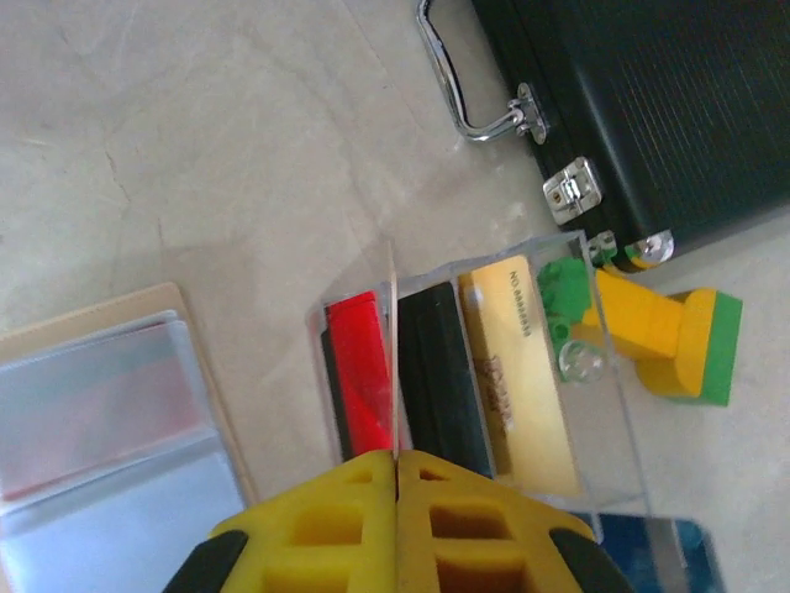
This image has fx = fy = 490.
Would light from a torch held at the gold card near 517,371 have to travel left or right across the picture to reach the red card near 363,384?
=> left
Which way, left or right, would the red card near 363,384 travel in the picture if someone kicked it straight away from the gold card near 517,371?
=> left
